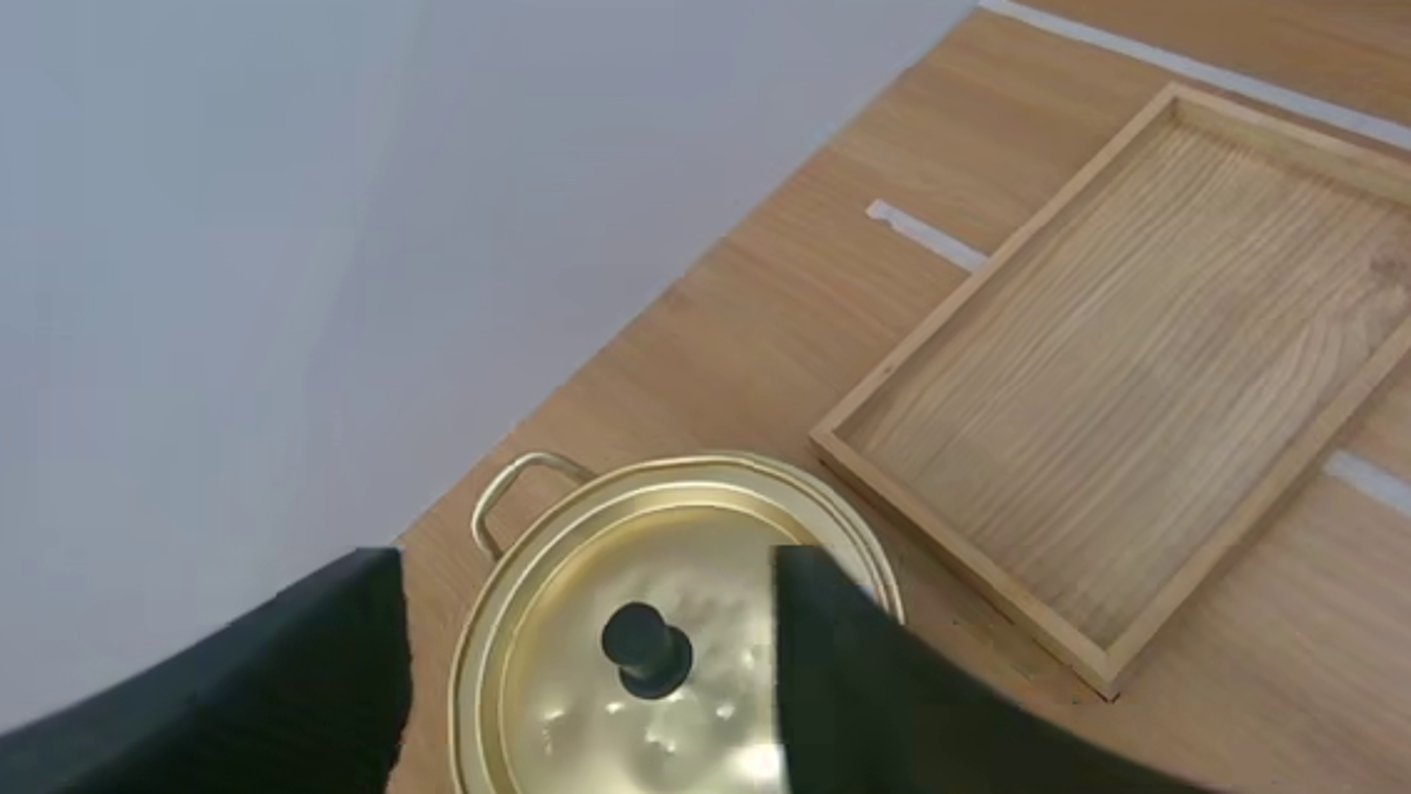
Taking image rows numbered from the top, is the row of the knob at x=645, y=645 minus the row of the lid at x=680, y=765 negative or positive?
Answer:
negative
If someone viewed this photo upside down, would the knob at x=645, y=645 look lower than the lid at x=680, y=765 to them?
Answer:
yes
